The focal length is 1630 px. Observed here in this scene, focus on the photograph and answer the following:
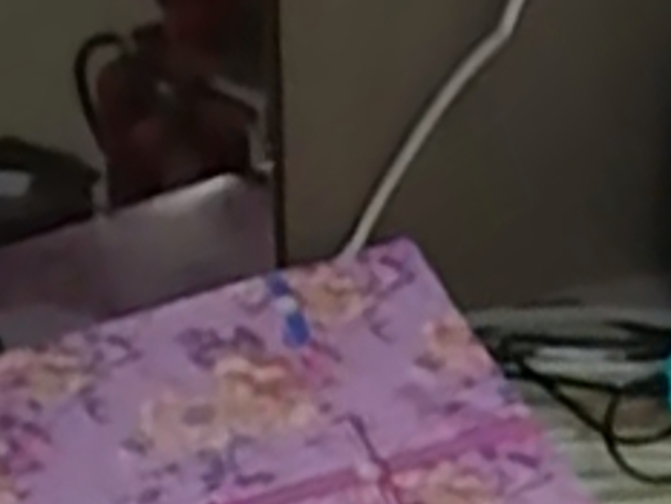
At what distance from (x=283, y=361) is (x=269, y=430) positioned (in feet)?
0.161

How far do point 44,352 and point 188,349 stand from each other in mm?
72

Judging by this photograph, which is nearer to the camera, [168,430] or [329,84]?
[168,430]

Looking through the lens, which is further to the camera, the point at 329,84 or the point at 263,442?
the point at 329,84

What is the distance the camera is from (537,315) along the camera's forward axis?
35.60 inches

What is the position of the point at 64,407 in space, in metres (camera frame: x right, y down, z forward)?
(-0.131, 0.076, 0.791)

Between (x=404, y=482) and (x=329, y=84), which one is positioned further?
(x=329, y=84)

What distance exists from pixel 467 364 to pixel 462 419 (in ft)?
0.131

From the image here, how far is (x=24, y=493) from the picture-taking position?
2.445 ft

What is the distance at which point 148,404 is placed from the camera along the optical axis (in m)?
0.777

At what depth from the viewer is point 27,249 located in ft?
5.530

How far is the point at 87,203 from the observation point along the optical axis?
179.0 centimetres

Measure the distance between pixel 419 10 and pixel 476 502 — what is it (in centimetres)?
25.2

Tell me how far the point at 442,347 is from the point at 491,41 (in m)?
0.151

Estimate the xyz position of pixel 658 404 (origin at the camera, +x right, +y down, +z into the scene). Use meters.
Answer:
(0.150, 0.071, 0.794)

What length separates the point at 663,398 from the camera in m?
0.802

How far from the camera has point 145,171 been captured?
1.805 meters

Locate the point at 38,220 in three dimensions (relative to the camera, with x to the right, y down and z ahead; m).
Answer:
(-0.326, -0.034, 1.780)

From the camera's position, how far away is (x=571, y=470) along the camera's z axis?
0.764 m

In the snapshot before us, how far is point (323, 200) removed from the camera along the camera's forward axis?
0.876 meters

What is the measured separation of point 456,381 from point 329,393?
60mm
